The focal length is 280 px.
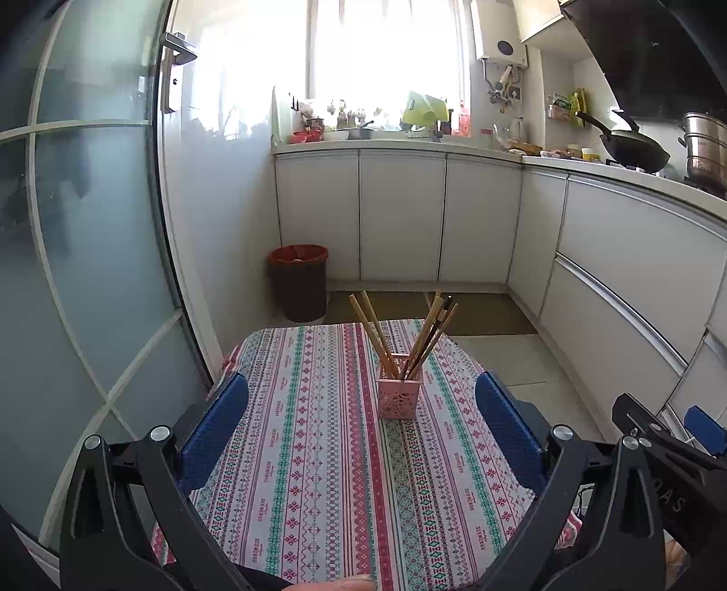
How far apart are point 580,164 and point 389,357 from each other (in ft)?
2.990

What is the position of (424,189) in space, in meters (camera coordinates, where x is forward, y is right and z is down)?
(1.216, 0.281, -0.501)

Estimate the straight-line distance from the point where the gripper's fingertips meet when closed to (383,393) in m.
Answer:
0.348

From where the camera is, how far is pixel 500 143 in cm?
134.7

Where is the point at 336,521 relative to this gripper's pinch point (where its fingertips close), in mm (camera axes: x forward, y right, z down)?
(173, -38, 283)

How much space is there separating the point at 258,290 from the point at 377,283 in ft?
2.064

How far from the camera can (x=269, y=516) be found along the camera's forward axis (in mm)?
300

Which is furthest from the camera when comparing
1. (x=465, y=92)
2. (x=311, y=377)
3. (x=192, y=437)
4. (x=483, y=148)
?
(x=465, y=92)

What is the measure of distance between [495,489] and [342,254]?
4.010 feet

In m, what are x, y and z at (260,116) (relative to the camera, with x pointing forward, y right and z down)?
(0.930, -0.429, -0.749)

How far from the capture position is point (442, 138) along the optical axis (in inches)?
58.93

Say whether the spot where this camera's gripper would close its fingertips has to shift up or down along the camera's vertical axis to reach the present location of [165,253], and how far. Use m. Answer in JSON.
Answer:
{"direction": "up", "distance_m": 0.115}

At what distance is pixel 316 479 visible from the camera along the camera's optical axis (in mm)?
367

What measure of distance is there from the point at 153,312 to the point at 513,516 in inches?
26.75

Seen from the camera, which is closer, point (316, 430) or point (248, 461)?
point (248, 461)

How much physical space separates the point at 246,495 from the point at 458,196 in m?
1.347

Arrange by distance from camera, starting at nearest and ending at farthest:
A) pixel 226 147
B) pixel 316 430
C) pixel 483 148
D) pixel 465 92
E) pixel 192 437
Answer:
pixel 192 437, pixel 316 430, pixel 226 147, pixel 483 148, pixel 465 92

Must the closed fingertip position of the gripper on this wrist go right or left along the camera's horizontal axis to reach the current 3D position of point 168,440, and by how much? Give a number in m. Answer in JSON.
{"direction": "left", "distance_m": 0.059}

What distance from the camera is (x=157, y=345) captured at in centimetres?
40.1

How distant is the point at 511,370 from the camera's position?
93.7 cm

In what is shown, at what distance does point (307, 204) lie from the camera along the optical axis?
4.187 feet

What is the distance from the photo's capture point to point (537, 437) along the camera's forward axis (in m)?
0.066

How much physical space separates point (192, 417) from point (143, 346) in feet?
1.413

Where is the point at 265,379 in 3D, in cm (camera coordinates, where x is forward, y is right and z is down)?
(57.2, -21.6, 18.1)

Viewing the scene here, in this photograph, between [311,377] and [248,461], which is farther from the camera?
[311,377]

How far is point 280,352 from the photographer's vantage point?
65.9cm

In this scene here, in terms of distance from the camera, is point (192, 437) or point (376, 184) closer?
point (192, 437)
